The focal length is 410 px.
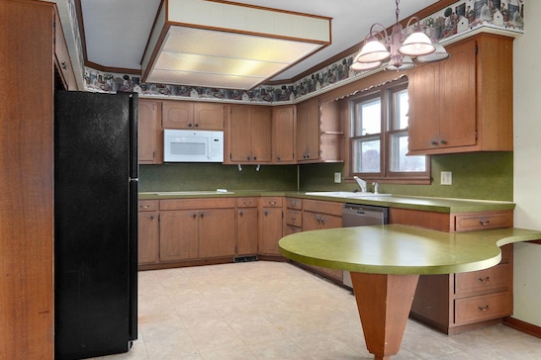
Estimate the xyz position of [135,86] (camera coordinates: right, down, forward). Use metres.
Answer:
(-1.64, -1.14, 4.90)

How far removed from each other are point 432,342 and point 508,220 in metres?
1.06

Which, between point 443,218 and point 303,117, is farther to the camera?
point 303,117

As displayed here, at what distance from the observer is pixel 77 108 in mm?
2381

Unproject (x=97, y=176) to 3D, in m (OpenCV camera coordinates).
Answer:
(-1.05, -0.02, 2.44)

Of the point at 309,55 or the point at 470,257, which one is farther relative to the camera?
the point at 309,55

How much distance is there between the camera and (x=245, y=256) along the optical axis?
5042 millimetres

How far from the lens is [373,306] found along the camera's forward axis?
219 centimetres

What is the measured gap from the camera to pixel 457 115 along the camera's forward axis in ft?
9.74

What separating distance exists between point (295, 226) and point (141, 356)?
2672 mm

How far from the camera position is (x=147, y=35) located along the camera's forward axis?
3671 millimetres

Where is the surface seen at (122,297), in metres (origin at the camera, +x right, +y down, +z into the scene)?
(-0.92, 0.73, 2.52)

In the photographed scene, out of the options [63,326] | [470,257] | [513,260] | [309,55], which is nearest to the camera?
[470,257]

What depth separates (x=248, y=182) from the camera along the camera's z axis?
5.72 metres

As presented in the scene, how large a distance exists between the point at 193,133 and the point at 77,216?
2.77m

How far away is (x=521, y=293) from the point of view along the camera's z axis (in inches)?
115

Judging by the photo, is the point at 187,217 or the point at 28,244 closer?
the point at 28,244

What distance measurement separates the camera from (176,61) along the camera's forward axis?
3640mm

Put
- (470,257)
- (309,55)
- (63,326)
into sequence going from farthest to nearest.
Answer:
1. (309,55)
2. (63,326)
3. (470,257)

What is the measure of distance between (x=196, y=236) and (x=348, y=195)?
6.09ft

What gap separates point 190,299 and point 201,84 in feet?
7.70

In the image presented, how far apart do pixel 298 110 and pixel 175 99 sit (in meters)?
1.59

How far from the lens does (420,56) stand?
7.18 ft
